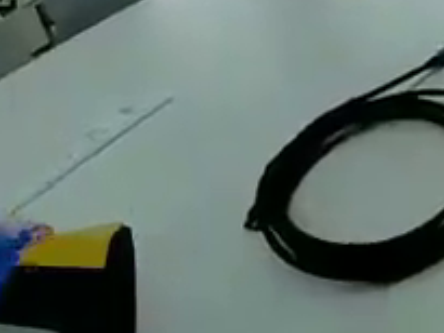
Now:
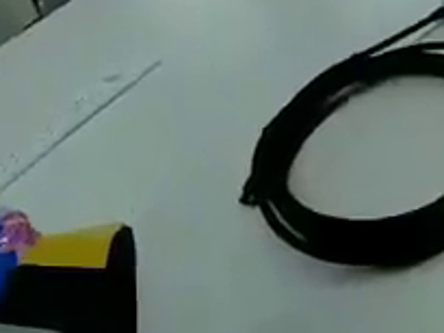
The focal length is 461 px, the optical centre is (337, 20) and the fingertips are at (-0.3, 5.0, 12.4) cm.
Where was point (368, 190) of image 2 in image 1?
[362, 218]
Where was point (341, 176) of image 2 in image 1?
[337, 206]
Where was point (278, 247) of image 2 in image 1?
[280, 267]
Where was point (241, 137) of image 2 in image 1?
[247, 171]
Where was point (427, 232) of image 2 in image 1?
[411, 253]
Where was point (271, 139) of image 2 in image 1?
[274, 173]
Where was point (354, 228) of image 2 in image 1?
[349, 251]
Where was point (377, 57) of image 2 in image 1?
[374, 101]
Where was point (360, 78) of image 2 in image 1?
[356, 121]
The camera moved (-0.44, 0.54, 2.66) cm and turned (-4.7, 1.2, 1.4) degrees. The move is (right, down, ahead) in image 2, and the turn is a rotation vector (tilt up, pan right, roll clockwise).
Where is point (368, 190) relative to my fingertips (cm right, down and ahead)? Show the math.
In image 1: (362, 218)
Lens distortion: too large to triangulate
Depth: about 18.5 cm
Right of the camera: about 1.3 cm
Down from the camera: about 7.2 cm
From the fingertips = (right, down, depth) - fingertips = (1.3, 7.2, 18.5) - (-0.3, 5.0, 12.4) = (1.6, 2.2, 6.1) cm
Would closing now pinch that exact spot? no
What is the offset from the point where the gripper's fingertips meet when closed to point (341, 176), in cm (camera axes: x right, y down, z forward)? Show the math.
In image 1: (337, 206)
Lens distortion: too large to triangulate
Depth: about 19.8 cm
Right of the camera: about 0.1 cm
Down from the camera: about 7.0 cm
From the fingertips = (right, down, depth) - fingertips = (0.1, 7.0, 19.8) - (-0.3, 5.0, 12.4) = (0.4, 2.0, 7.4) cm
Would closing now pinch that exact spot? no
